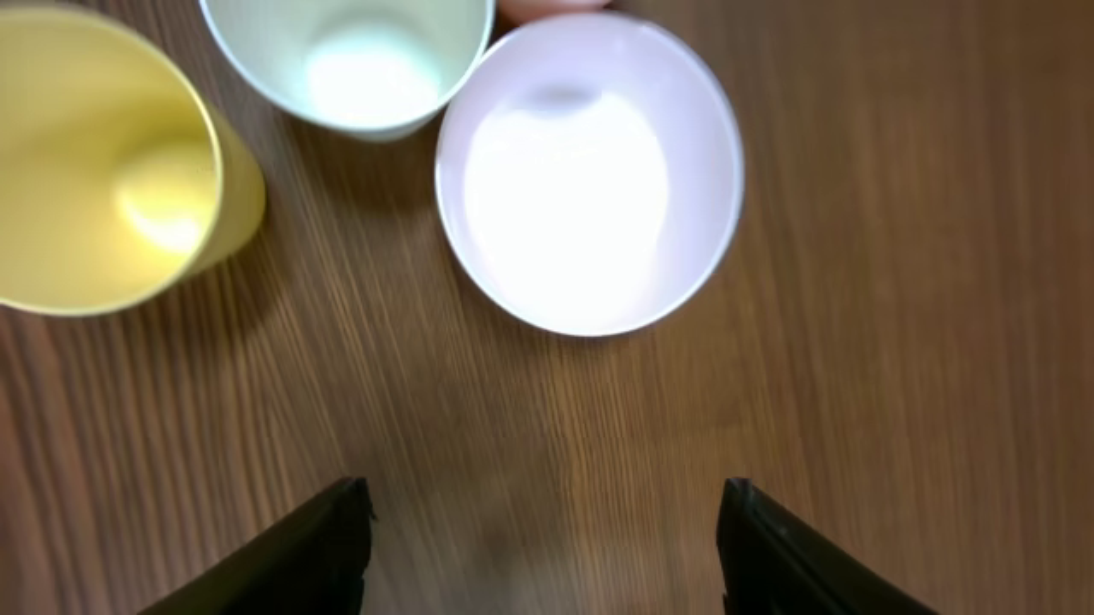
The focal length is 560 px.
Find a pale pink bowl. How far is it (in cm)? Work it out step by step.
Pixel: (590, 156)
Edge pixels: (436, 174), (742, 174)
Span in the image = 742 - 436 = 306 px
Actual span ≈ 12.7 cm
Depth = focal length · actual span / span in the image = 560 · 12.7 / 306 = 23.2 cm
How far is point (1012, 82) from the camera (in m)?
0.301
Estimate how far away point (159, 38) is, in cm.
21.3
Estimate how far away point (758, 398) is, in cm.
29.1
